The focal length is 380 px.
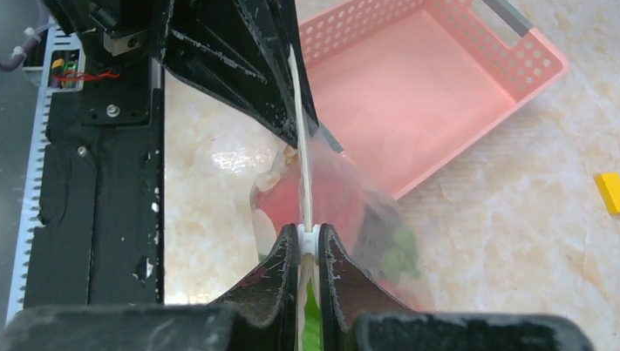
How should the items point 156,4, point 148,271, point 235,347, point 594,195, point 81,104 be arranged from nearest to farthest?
point 235,347 < point 156,4 < point 148,271 < point 81,104 < point 594,195

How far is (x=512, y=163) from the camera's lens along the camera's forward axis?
454 millimetres

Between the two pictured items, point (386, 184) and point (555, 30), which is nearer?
point (386, 184)

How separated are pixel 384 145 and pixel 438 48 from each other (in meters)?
0.17

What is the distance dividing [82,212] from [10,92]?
0.563 ft

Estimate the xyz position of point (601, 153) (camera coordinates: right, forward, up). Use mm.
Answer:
(378, 472, 28)

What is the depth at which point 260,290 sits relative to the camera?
0.277 ft

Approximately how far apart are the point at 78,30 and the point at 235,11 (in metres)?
0.27

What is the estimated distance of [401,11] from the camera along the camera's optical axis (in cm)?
50.3

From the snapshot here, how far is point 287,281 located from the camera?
0.09 meters

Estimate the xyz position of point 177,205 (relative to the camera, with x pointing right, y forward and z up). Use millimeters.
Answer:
(-138, 396, -32)

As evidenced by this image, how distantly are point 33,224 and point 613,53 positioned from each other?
77.5 centimetres

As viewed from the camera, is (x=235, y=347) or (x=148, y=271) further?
(x=148, y=271)

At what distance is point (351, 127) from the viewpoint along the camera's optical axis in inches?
17.68

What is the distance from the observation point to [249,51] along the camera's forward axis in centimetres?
17.0

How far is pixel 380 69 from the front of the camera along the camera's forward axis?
1.594ft

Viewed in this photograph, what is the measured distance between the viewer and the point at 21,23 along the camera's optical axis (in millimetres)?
458

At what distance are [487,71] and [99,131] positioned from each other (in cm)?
48.4

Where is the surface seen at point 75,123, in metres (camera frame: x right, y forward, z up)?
(-0.253, 0.413, 0.056)

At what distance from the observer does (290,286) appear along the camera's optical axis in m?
0.09

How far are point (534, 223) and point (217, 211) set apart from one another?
14.18 inches

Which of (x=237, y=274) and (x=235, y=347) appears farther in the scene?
(x=237, y=274)

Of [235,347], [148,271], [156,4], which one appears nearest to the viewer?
[235,347]
